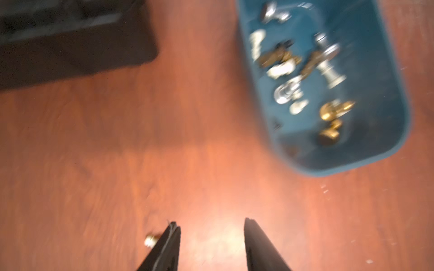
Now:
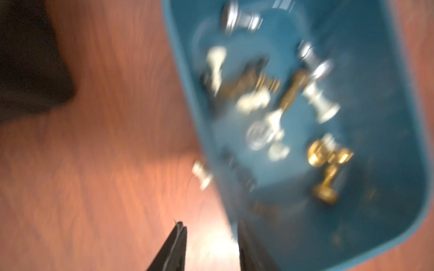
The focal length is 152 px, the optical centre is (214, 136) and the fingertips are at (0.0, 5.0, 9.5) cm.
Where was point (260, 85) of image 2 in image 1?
[286, 58]
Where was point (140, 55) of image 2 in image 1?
[203, 34]
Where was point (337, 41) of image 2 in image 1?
[344, 30]
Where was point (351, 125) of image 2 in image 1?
[353, 90]
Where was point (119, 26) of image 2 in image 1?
[190, 14]
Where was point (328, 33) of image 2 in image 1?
[337, 26]
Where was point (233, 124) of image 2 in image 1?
[265, 85]
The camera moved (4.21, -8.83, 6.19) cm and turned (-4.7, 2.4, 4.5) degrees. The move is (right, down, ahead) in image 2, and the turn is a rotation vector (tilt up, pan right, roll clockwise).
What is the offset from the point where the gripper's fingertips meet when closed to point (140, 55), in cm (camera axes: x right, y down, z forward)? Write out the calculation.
Same point in image 1: (203, 34)
Lens distortion: small
With the camera's turn undone = (203, 34) rotated by (4.7, -2.4, -4.5) degrees = (187, 16)
Disparity in x = 187 - 140 = 47 px
Pixels from centre = 187 - 214 = -27 px
Depth = (focal length × move right - pixels from centre × move ahead) / disparity = (152 × 4.21 - (-27) × 6.19) / 47 = (639.92 - (-167.13)) / 47 = 807.05 / 47 = 17.2 cm
Right of the camera ≈ -8.5 cm
Down from the camera ≈ -8.6 cm
Offset = (right, down, depth) - fingertips = (-8.5, -8.6, 17.2) - (0.0, 5.0, 9.5) = (-8.5, -13.6, 7.7) cm
Between the fingers? no
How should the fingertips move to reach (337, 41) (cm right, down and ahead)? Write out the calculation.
Same point in image 1: (344, 30)
Lens distortion: small, but non-square pixels can throw off triangulation
Depth by eye ≈ 15.8 cm
Right of the camera ≈ 12.8 cm
Down from the camera ≈ -9.3 cm
Offset = (right, down, depth) - fingertips = (12.8, -9.3, 15.8) - (0.0, 5.0, 9.5) = (12.8, -14.3, 6.3) cm
Between the fingers? no
